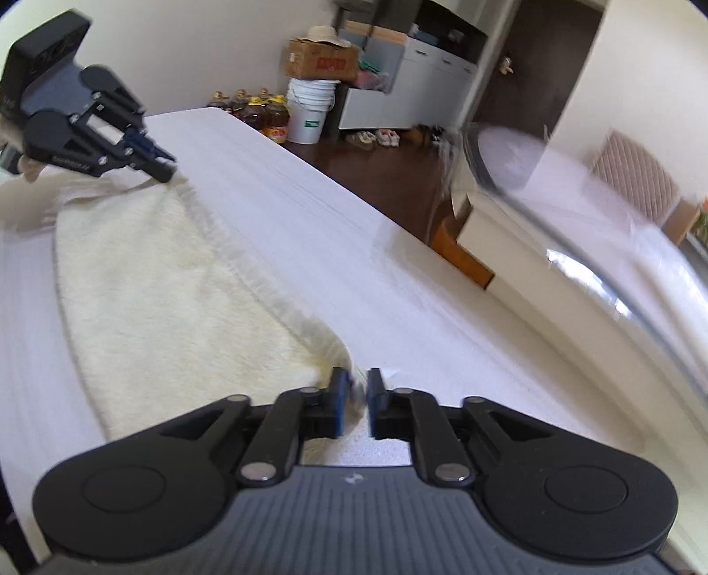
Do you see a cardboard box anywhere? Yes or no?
Yes
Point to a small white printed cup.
I can't spot any small white printed cup.
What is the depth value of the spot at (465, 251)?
28.6 centimeters
